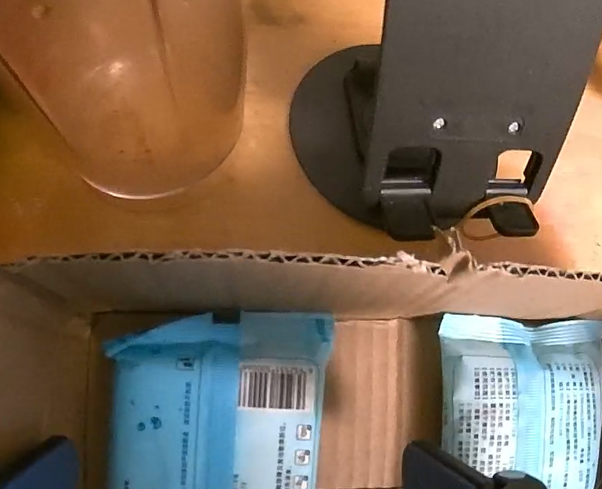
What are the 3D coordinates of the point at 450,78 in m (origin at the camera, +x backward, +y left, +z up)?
(-0.123, -0.039, 0.043)

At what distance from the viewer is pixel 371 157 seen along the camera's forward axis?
0.141m

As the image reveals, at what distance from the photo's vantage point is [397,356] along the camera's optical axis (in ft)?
0.565

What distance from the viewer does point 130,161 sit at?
0.144 metres

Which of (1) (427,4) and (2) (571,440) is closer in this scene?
(1) (427,4)

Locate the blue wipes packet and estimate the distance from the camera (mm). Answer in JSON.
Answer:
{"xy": [217, 441], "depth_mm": 145}

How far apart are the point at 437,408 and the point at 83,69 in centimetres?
15.1

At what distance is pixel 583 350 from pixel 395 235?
0.089 meters

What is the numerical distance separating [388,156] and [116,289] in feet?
0.276

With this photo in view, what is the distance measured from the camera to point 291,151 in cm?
19.7

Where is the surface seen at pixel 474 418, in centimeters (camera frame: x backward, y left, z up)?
(-15.1, -5.7, -5.4)

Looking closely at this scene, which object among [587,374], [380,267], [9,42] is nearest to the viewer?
[9,42]

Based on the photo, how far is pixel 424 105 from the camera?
0.129m

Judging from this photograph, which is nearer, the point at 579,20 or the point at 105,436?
the point at 579,20

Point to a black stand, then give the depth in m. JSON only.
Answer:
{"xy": [471, 64], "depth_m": 0.120}

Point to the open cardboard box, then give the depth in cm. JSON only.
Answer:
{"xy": [354, 269], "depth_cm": 12.0}

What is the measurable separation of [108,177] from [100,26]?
0.256 feet

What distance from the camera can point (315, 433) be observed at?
5.93 inches

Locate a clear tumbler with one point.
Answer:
[121,50]

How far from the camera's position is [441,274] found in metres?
0.122

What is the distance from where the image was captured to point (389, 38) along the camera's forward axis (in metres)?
0.113
